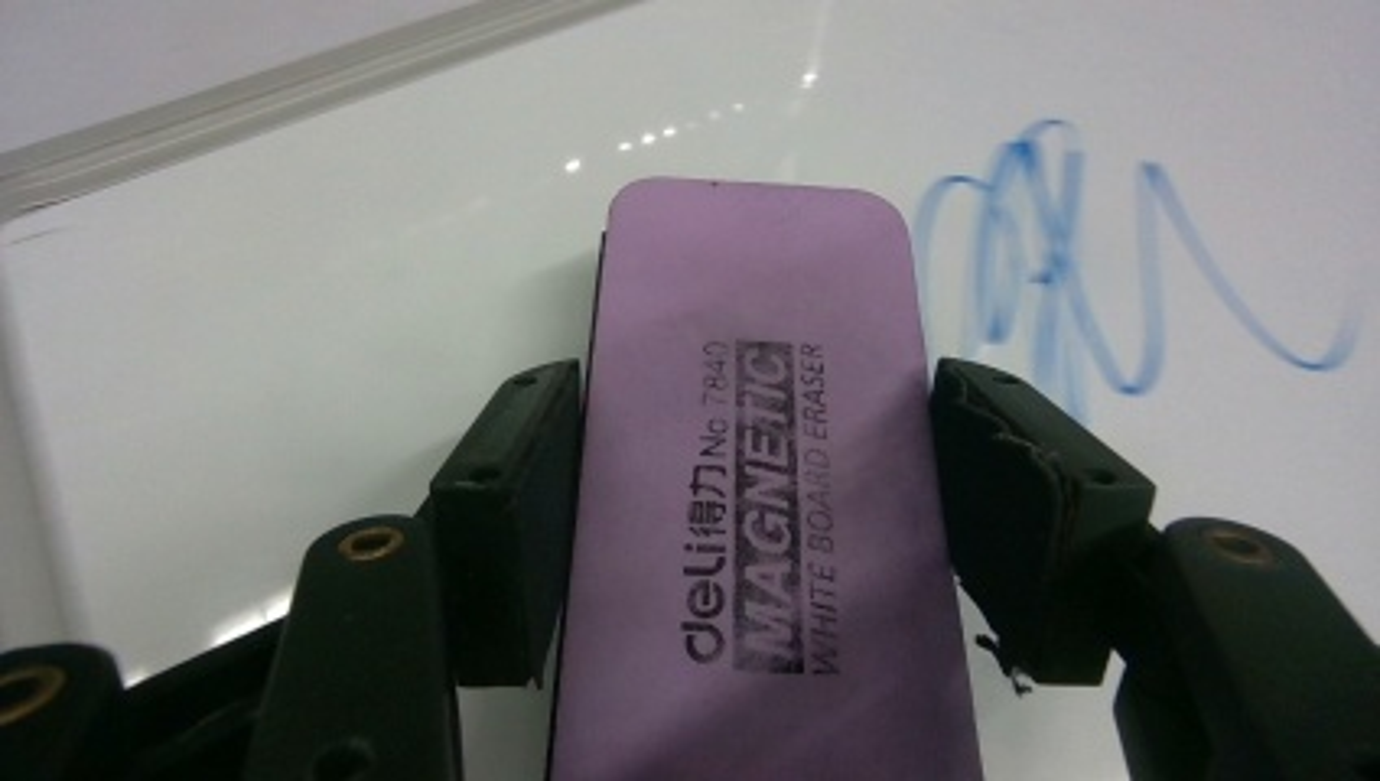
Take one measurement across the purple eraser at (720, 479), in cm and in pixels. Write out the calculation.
Physical span ~ 4.3 cm
Edges: (584, 479), (935, 479)
Span in pixels = 935 - 584 = 351 px
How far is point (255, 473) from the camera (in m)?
0.122
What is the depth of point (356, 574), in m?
0.061
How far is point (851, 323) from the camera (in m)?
0.096
